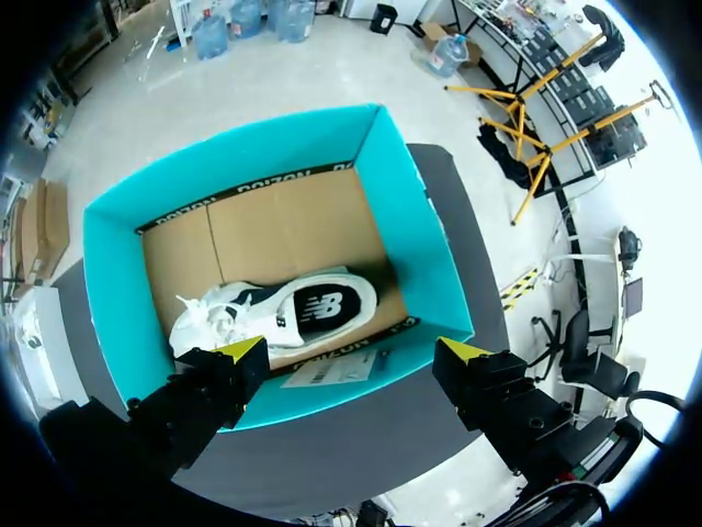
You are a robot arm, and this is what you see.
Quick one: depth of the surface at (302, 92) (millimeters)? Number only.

1208

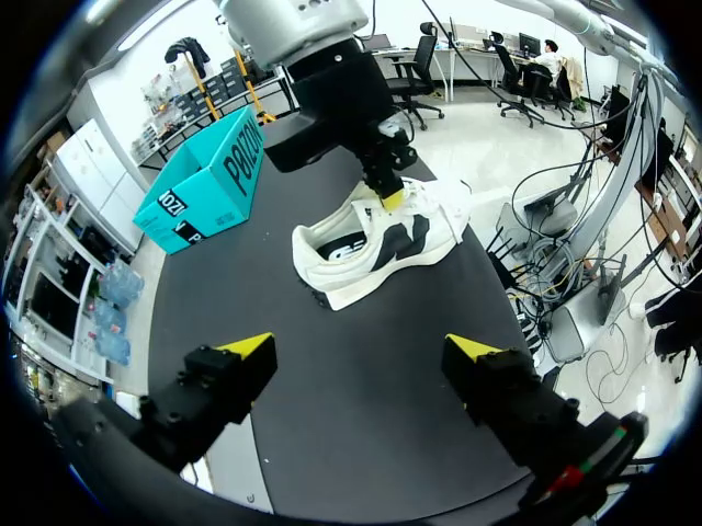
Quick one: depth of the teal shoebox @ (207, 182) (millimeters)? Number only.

356

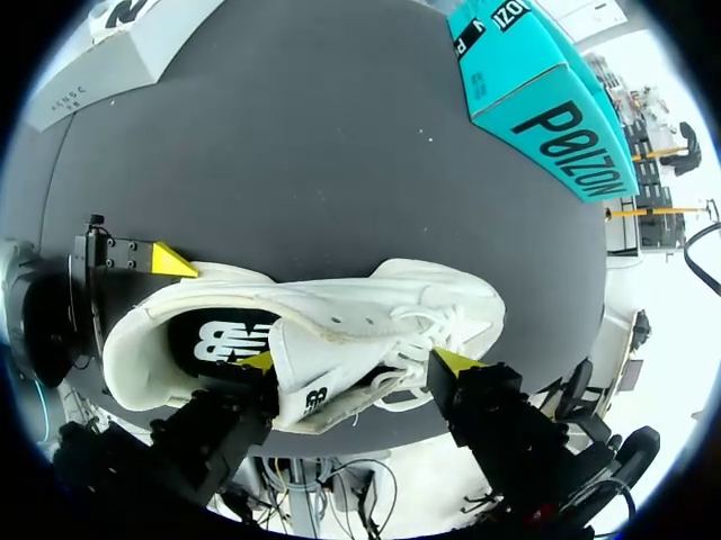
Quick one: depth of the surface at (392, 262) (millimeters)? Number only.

205

